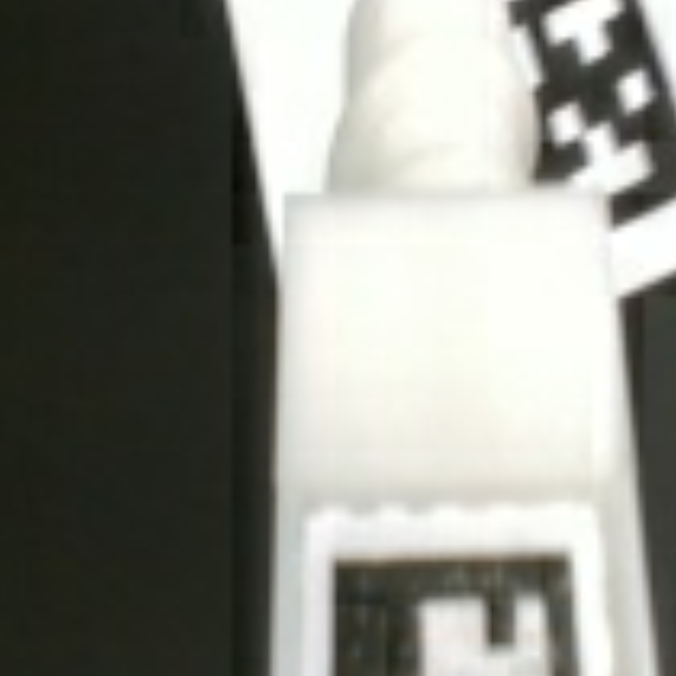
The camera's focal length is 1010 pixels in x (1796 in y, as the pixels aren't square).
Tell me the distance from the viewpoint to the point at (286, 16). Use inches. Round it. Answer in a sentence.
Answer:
Seen from the camera, the point at (286, 16) lies at a depth of 10 in.
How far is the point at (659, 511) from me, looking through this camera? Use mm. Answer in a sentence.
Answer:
The distance between the lens and the point at (659, 511) is 208 mm.
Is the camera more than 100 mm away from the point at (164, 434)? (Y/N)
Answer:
Y.
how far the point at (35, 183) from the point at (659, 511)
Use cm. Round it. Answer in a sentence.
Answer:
Between the point at (35, 183) and the point at (659, 511), the distance is 15 cm.
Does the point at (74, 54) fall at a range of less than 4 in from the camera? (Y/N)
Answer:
N.
